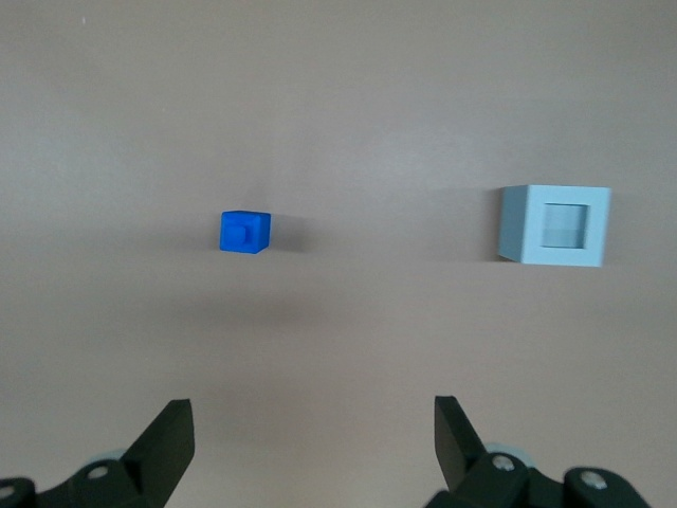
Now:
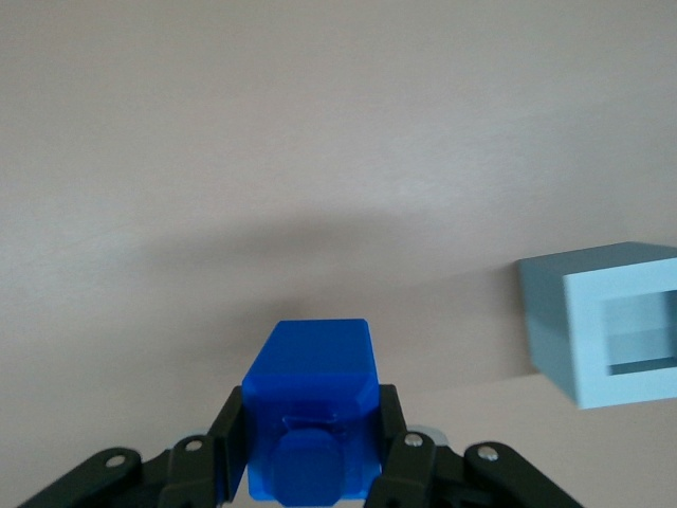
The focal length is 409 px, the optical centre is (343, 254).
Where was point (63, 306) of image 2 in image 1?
[203, 157]
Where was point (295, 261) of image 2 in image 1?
[365, 159]
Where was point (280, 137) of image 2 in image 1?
[374, 77]
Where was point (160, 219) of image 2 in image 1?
[283, 113]
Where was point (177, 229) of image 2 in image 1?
[293, 121]
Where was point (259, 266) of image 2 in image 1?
[341, 157]
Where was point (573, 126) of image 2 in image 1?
[553, 111]
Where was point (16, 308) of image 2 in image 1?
[170, 152]
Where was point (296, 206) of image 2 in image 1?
[374, 124]
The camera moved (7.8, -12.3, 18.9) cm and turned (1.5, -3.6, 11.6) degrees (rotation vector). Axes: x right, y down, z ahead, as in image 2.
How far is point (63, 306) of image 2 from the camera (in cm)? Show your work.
In image 1: (203, 157)
Lens distortion: small
With the camera's turn undone = (203, 157) rotated by (-1.5, 3.6, -11.6) degrees = (217, 197)
Parallax in x = 217 - 63 = 154 px
Pixels from centre = 217 - 343 = -126 px
Depth = (focal length * move right - pixels from centre * move ahead) / parallax = (409 * 7.8 - (-126) * 18.9) / 154 = (3190.2 - (-2381.4)) / 154 = 5571.6 / 154 = 36.2 cm
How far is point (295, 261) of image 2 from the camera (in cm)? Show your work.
In image 1: (365, 159)
Lens distortion: small
With the camera's turn undone = (365, 159) rotated by (-1.5, 3.6, -11.6) degrees = (372, 165)
Parallax in y = 165 - 261 = -96 px
Pixels from centre = 165 - 254 = -89 px
Depth = (focal length * move down - pixels from centre * move ahead) / parallax = (409 * (-12.3) - (-89) * 18.9) / (-96) = (-5030.7 - (-1682.1)) / (-96) = -3348.6 / (-96) = 34.9 cm
